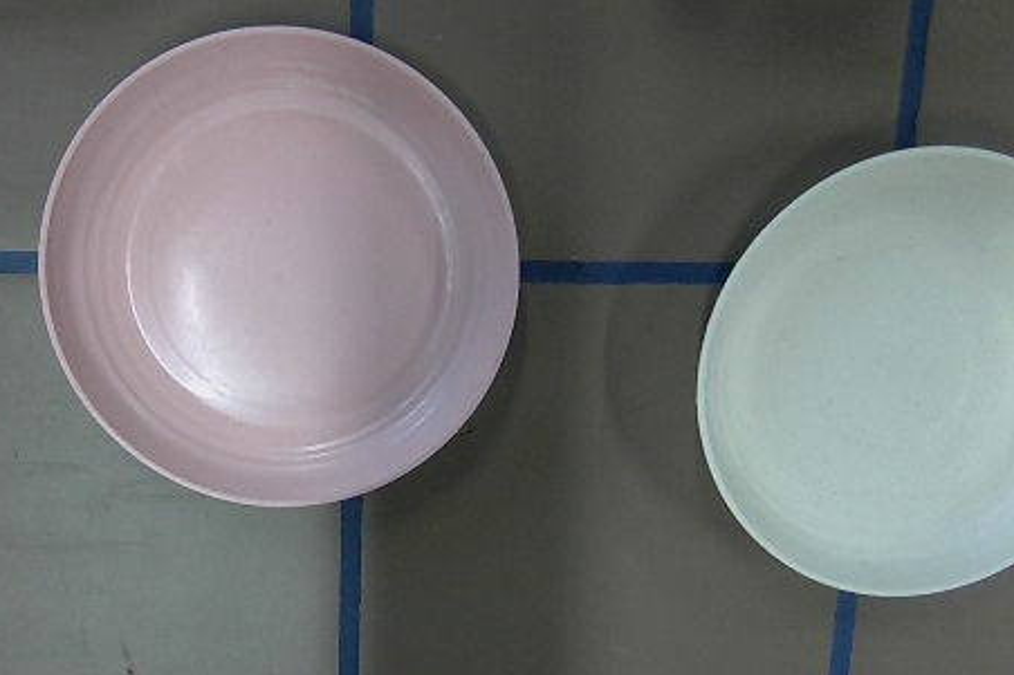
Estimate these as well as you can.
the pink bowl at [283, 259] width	20 cm.
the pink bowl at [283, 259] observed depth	46 cm.
